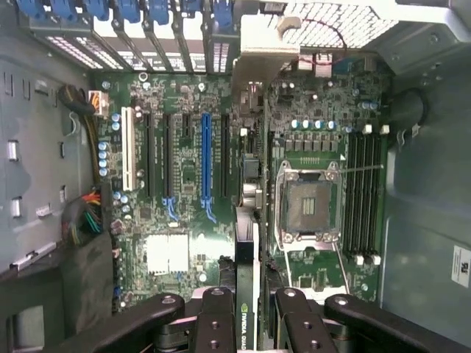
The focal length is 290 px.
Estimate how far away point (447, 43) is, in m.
0.202
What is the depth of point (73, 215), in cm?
25.0
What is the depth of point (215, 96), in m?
0.312
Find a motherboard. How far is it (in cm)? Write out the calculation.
Location: (180, 148)
Opposite edges: (113, 191), (383, 180)
Apparent size = √((383 - 113)² + (191 - 180)²) = 270 px
Real size ≈ 30.4 cm
Distance = focal length × real size / apparent size = 290 × 30.4 / 270 = 32.7 cm
